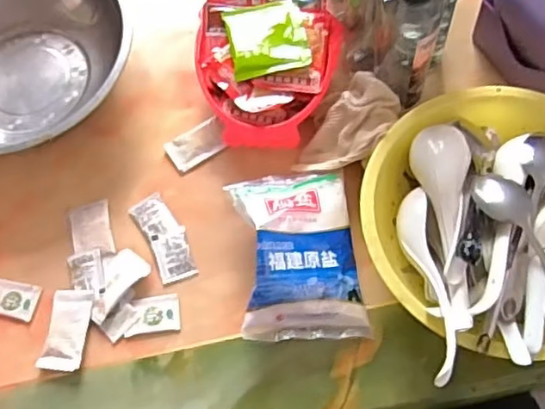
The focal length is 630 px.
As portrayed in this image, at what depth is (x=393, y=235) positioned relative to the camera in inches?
22.60

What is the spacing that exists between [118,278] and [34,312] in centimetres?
8.5

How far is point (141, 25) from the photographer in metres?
0.779

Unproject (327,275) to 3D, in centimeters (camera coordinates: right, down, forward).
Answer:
(4.9, 6.4, 55.5)

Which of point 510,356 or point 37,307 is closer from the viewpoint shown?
point 510,356

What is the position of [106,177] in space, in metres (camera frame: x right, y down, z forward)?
(-0.170, -0.027, 0.646)

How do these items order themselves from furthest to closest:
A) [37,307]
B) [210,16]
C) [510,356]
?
[210,16] → [37,307] → [510,356]

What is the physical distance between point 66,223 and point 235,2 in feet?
0.949

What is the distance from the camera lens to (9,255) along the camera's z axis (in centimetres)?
62.1

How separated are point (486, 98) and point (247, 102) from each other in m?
0.233

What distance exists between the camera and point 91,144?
0.663m

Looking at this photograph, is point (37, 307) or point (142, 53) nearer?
point (37, 307)

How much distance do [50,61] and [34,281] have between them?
0.860 ft

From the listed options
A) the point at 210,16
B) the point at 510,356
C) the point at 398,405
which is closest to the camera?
the point at 510,356

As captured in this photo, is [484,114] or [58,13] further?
[58,13]

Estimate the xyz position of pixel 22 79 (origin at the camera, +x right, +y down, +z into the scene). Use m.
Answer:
(-0.279, -0.139, 0.711)

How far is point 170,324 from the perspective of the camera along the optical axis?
0.580m

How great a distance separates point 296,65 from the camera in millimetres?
630

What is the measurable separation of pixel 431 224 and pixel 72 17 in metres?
0.438

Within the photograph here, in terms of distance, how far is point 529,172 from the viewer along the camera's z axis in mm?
548

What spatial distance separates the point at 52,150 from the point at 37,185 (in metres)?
0.041

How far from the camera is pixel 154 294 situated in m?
0.597

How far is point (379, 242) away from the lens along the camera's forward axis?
21.12 inches
